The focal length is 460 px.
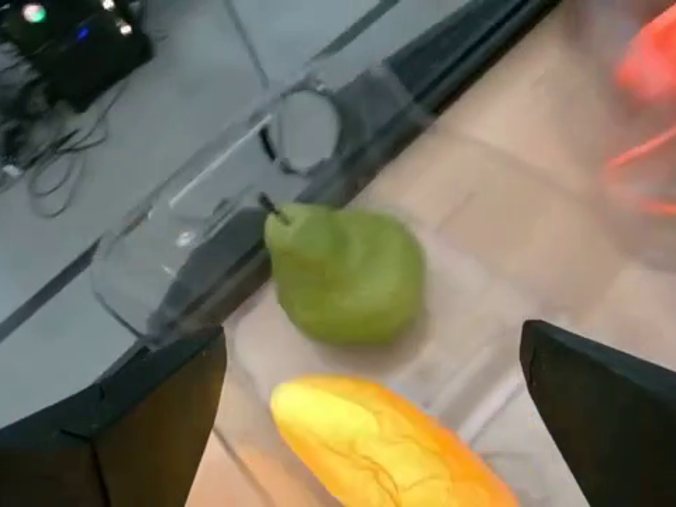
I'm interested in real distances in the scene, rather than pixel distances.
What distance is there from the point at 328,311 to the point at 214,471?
0.354ft

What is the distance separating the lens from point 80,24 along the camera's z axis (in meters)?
1.85

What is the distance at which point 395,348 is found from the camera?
9.95 inches

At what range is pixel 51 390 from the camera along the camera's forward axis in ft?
4.27

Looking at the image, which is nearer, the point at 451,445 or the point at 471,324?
the point at 451,445

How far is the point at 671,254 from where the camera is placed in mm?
244

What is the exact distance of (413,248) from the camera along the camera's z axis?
0.774 ft

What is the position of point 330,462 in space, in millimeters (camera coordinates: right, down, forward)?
(-3, 85, 185)

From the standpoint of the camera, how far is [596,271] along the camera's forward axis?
250 mm

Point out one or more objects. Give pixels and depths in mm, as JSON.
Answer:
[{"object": "green pear", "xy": [347, 275], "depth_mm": 216}]

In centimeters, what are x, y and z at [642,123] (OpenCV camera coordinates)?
(18.3, -7.8, 27.6)

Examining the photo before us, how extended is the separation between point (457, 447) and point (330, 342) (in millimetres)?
92

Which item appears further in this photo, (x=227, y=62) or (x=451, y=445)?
(x=227, y=62)

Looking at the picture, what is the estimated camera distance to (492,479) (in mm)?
175

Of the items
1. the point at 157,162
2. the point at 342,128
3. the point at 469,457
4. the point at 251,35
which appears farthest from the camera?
the point at 251,35

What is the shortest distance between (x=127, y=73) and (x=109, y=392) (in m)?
2.34

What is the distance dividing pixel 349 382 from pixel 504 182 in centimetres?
16.9

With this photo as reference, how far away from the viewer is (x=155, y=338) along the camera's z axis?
274mm
